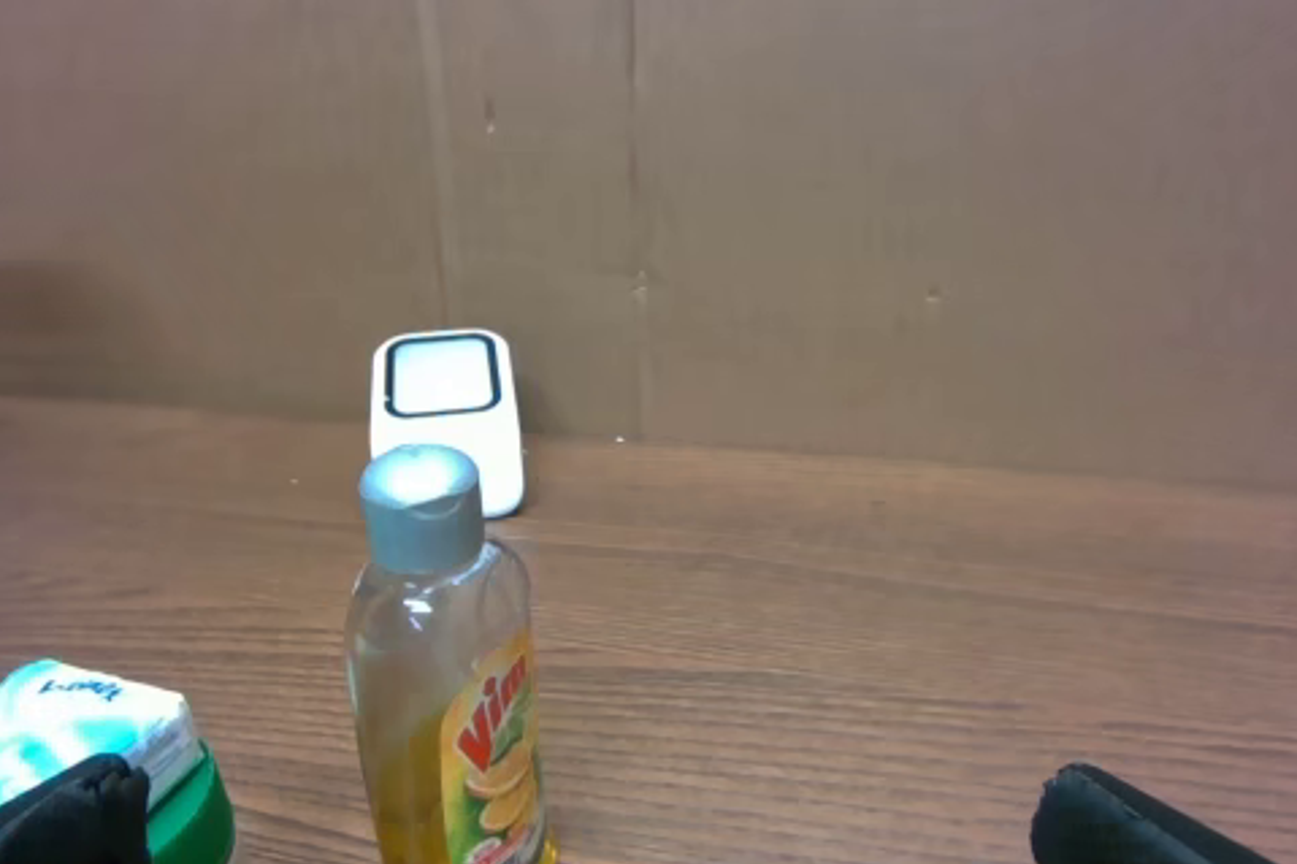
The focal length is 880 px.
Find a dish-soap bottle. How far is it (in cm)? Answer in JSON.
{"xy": [442, 659], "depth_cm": 23.3}
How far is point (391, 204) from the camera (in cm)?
63.3
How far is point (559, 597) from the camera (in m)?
0.47
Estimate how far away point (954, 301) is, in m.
0.56
